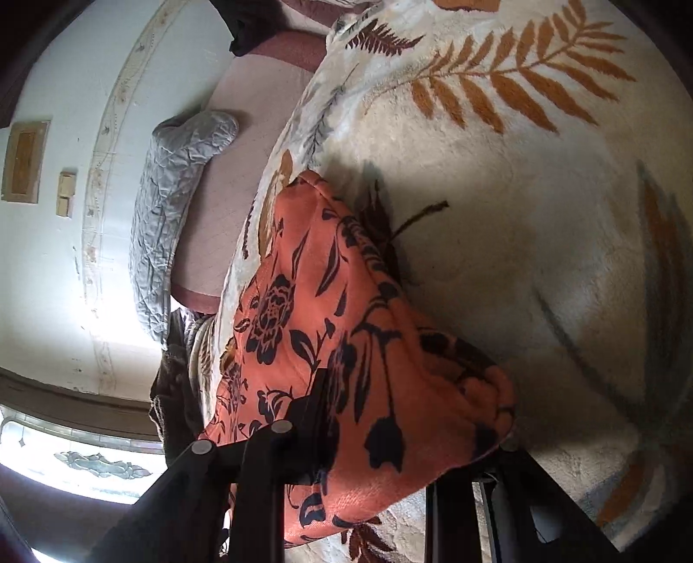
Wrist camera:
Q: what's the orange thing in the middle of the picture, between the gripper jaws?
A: It's a piece of orange fabric with a black floral print.
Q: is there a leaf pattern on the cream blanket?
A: Yes, there is
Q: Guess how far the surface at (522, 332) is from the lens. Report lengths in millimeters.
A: 74 mm.
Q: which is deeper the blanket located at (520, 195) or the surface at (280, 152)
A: The surface at (280, 152).
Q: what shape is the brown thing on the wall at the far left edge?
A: Rectangular
